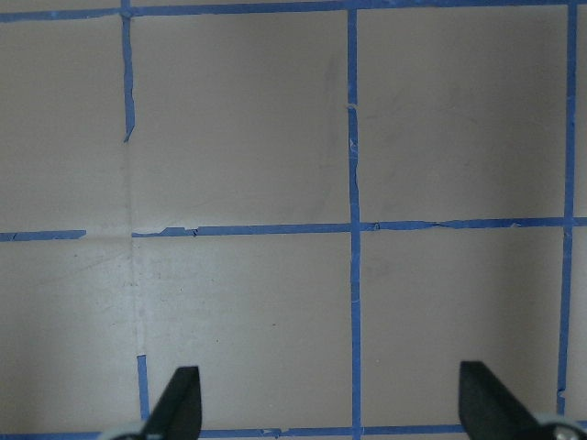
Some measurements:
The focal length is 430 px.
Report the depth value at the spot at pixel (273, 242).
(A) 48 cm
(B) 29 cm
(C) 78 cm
A
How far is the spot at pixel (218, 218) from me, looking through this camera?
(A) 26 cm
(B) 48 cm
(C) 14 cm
B
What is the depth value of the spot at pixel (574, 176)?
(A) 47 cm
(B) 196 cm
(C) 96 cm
A
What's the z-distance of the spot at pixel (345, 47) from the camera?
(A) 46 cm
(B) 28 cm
A
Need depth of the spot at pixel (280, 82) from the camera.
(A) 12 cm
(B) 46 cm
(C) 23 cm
B
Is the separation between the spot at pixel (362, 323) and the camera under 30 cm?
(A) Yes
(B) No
B
